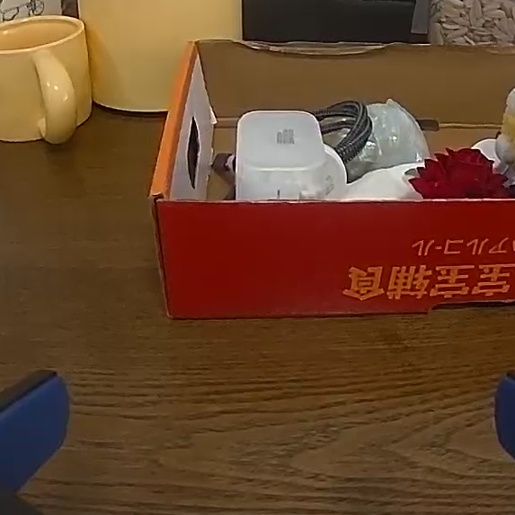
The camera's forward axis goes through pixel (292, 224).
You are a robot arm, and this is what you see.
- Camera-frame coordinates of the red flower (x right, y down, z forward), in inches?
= (3.7, -0.7, 14.3)
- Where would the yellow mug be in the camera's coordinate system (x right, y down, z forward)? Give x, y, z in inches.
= (-7.3, -3.9, 18.4)
